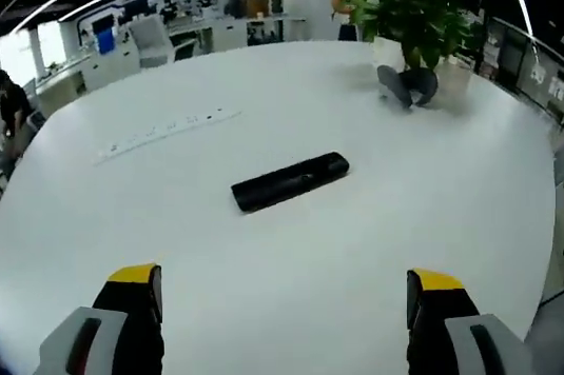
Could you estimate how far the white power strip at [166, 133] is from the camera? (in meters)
roughly 0.366 meters
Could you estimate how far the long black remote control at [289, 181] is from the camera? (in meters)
roughly 0.264 meters
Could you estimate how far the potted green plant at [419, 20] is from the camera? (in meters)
roughly 0.378 meters
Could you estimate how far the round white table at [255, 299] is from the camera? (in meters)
roughly 0.168 meters
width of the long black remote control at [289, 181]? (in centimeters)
roughly 3.9 centimeters
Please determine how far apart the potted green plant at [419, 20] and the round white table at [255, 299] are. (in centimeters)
roughly 59.9 centimeters
